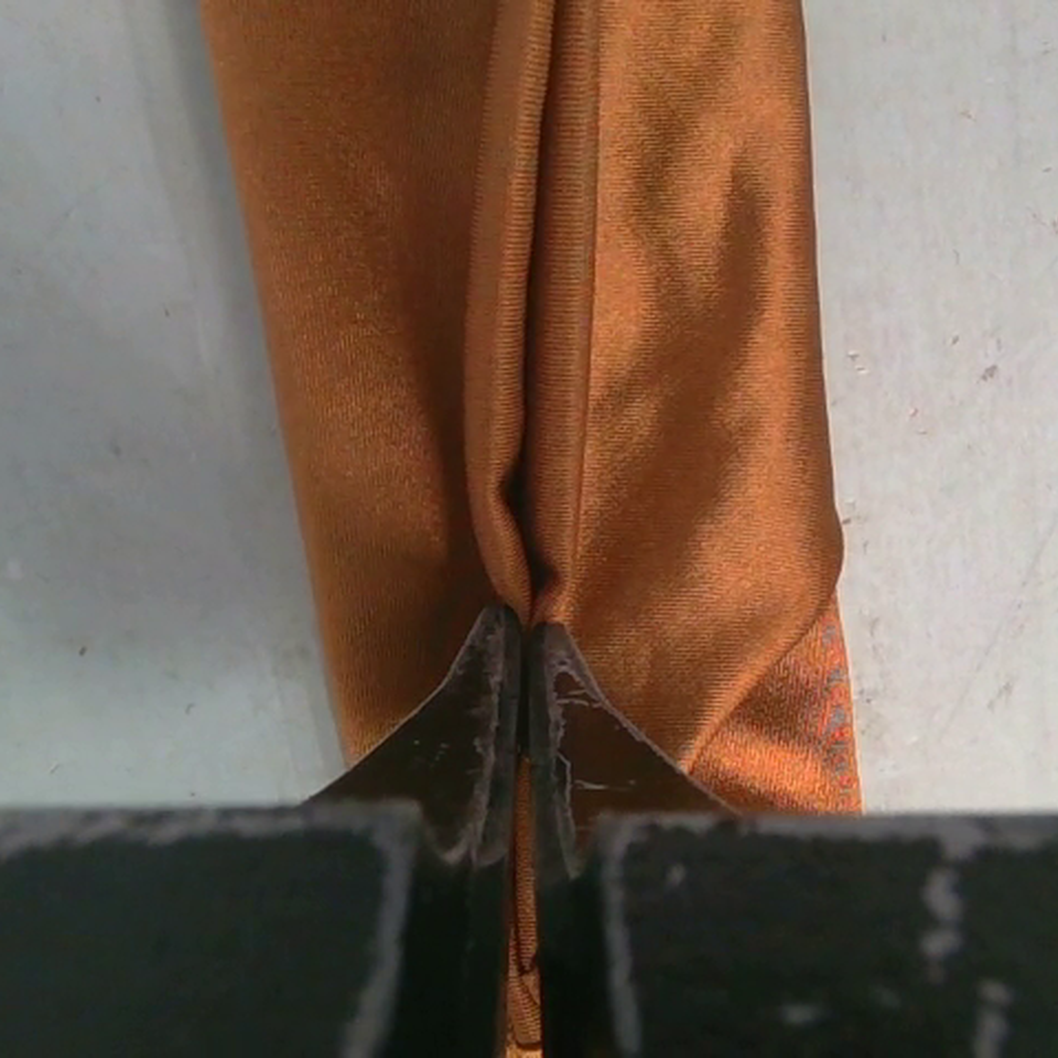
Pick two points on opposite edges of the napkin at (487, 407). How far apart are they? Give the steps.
True size ≈ 8.8 cm
Endpoints: (282, 423), (823, 382)
Size in the image = √((823 - 282)² + (423 - 382)²) = 543 px
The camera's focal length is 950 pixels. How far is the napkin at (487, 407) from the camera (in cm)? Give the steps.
Depth = focal length · true size / size in the image = 950 · 8.8 / 543 = 15.4 cm
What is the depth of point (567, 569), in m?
0.144
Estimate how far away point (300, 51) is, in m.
0.129
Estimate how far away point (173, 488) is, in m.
0.137
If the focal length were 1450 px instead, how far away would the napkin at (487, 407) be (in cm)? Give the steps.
Depth = focal length · true size / size in the image = 1450 · 8.8 / 543 = 23.5 cm
